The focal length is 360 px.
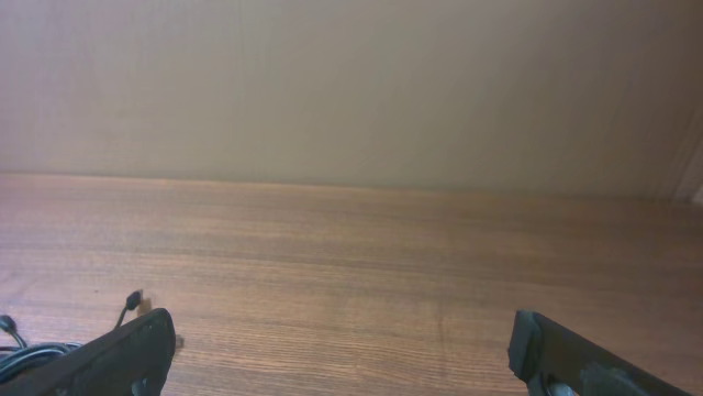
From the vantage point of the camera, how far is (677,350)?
1.040 ft

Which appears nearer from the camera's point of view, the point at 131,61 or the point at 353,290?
the point at 353,290

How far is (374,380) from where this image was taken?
0.940ft

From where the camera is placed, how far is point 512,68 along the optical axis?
54.0 centimetres

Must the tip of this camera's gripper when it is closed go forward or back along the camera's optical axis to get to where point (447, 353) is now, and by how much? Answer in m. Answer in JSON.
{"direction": "forward", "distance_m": 0.216}

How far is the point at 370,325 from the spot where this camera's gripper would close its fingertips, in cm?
26.2

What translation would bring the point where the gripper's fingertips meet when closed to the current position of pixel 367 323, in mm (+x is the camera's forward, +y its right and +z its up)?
(247, 19, -87)

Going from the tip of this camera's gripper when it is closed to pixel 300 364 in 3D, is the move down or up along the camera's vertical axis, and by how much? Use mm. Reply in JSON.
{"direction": "down", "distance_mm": 107}

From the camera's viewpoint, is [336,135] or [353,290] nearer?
[353,290]

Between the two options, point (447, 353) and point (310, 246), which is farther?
point (310, 246)

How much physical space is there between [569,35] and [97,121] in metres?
0.787

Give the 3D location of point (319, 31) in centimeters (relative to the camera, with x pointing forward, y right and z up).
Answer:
(53.8, -4.4, 25.1)

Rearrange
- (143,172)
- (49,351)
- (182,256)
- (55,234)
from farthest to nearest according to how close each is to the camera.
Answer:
(143,172) → (55,234) → (182,256) → (49,351)

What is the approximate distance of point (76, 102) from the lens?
0.618m

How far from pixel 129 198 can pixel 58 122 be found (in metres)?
0.221

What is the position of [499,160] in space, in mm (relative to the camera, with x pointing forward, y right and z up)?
(605, 257, 63)

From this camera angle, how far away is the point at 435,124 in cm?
58.7

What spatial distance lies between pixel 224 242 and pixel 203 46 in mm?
319

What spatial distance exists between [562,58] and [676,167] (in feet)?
0.917

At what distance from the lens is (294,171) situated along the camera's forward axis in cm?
64.3

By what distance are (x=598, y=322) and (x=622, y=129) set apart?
14.79 inches

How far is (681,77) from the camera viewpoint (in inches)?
20.76

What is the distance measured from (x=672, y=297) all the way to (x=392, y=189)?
38.4cm

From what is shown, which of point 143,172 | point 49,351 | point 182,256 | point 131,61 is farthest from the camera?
point 143,172

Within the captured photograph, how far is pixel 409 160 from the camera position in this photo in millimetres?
618

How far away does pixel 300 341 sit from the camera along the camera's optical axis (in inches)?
12.67

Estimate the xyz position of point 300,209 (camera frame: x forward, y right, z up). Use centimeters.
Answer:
(55.5, -7.4, -1.9)
